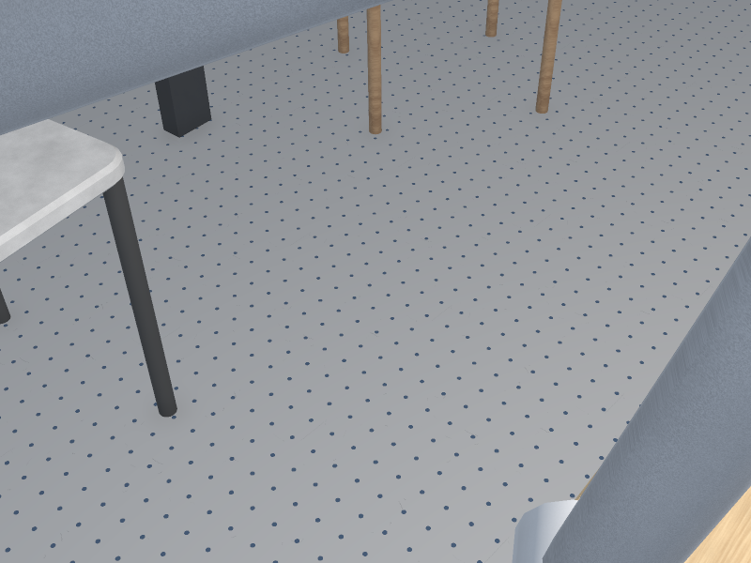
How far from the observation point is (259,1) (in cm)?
20.7

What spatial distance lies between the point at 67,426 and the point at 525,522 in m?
1.117

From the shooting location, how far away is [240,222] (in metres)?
1.752

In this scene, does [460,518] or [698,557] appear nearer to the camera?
[698,557]

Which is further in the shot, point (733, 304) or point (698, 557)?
point (698, 557)

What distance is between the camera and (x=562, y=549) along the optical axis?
1.169 ft

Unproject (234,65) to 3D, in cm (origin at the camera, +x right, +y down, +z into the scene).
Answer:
(-34.3, -52.5, 222.3)

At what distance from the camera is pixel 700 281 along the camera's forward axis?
1.608 meters

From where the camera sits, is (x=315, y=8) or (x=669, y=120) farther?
(x=669, y=120)

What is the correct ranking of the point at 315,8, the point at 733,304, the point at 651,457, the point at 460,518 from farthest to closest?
1. the point at 460,518
2. the point at 651,457
3. the point at 733,304
4. the point at 315,8

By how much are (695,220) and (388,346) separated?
0.674 meters

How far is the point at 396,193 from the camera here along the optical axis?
71.52 inches

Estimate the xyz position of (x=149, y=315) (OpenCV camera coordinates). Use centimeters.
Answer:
(-31.0, 4.7, 125.7)

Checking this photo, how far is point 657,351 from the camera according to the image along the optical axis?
1482 millimetres

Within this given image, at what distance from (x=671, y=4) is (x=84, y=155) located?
186.2cm

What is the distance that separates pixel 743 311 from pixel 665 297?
4.525 ft

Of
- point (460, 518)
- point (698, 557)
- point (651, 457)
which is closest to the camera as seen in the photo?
point (651, 457)

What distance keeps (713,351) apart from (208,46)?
0.548 feet

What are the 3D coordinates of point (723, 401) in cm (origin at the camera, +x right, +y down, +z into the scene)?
(10.3, 3.5, 27.1)

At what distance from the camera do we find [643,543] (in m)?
0.320

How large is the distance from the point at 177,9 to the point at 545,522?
27.2 cm

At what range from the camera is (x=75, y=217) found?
1771 millimetres

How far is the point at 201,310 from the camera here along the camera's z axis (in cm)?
156.9
